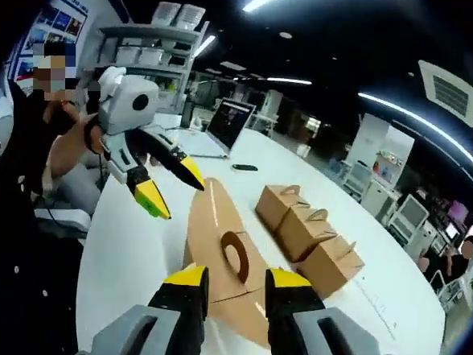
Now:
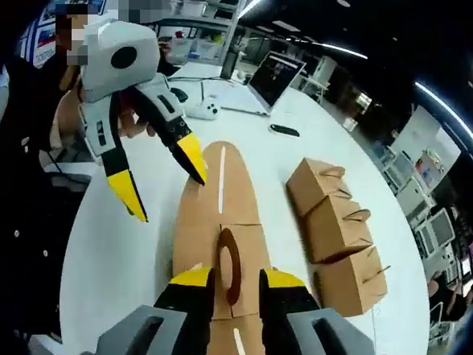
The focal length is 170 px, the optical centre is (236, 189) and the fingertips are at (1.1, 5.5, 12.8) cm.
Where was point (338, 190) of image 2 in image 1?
[297, 203]
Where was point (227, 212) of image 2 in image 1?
[222, 226]
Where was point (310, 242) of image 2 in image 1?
[285, 247]
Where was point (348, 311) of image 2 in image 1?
[333, 283]
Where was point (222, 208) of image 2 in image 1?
[220, 223]
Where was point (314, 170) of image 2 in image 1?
[275, 192]
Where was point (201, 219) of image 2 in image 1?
[204, 229]
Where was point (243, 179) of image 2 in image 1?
[228, 201]
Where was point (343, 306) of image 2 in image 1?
[326, 281]
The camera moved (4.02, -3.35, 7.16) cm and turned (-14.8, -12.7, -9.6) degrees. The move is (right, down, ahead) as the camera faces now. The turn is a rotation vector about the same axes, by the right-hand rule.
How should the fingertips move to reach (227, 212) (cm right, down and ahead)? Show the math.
Match in image 1: (222, 226)
Lens distortion: small
Corrected for the turn = (222, 226) rotated by (14.8, 12.7, 9.6) degrees = (258, 182)
Shift in x = 258 - 227 = 31 px
Pixels from centre = 258 - 236 = 22 px
Depth = (focal length × move right - pixels from centre × move ahead) / shift = (170 × 4.02 - 22 × 7.16) / 31 = (683.4 - 157.52) / 31 = 525.88 / 31 = 17.0 cm
Right of the camera ≈ -1.0 cm
Down from the camera ≈ 2.4 cm
Offset = (right, down, depth) - fingertips = (-1.0, 2.4, 17.0) - (1.1, 5.5, 12.8) = (-2.1, -3.1, 4.2) cm
Would the fingertips close on that exact spot? no
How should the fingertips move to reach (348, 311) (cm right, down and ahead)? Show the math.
Match in image 1: (333, 283)
Lens distortion: too large to triangulate
Depth by eye ≈ 15.5 cm
Right of the camera ≈ 16.1 cm
Down from the camera ≈ 17.5 cm
Offset = (right, down, depth) - fingertips = (16.1, 17.5, 15.5) - (1.1, 5.5, 12.8) = (15.0, 12.0, 2.7) cm
Would the fingertips close on that exact spot? no
